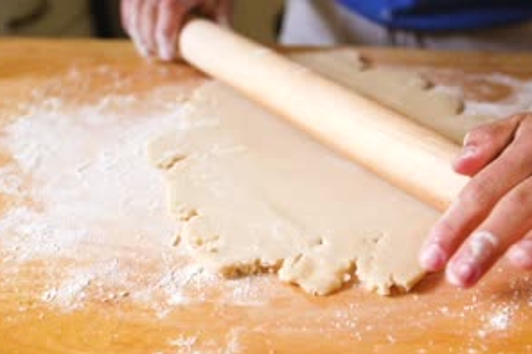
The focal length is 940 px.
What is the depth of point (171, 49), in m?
0.848
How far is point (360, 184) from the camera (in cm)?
67.9
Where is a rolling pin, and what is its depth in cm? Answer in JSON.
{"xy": [378, 139], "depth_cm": 65.4}
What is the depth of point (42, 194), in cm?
68.5
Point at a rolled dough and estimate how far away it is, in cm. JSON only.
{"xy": [297, 189], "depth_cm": 67.1}
